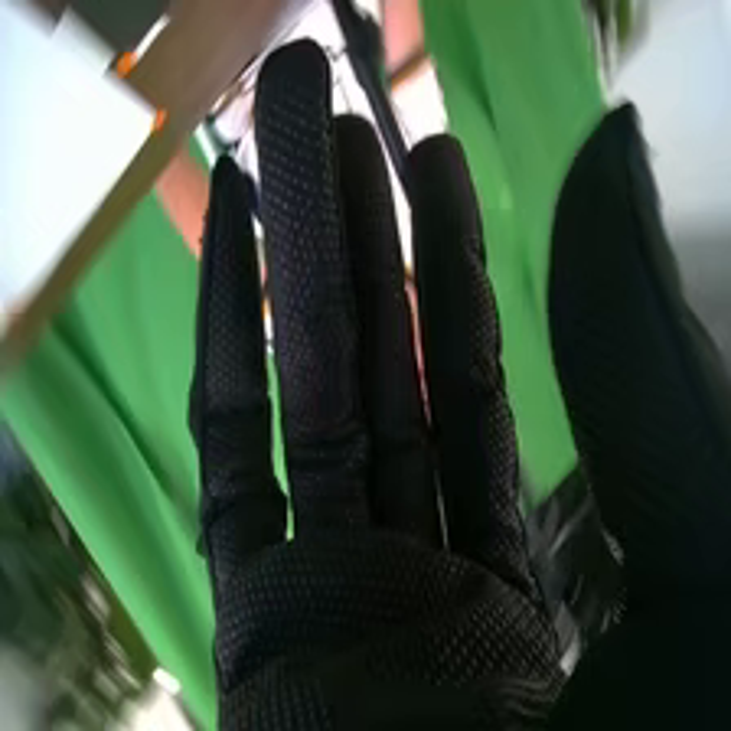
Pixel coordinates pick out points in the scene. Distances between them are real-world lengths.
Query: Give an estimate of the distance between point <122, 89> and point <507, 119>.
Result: Approx. 86.7 cm.
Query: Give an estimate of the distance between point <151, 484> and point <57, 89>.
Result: Approx. 118.0 cm.
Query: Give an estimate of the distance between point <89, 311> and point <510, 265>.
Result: Approx. 123.5 cm.
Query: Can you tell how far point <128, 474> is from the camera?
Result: Approx. 118.8 cm.
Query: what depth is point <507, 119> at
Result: Approx. 90.7 cm.
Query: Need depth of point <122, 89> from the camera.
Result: Approx. 24.3 cm.
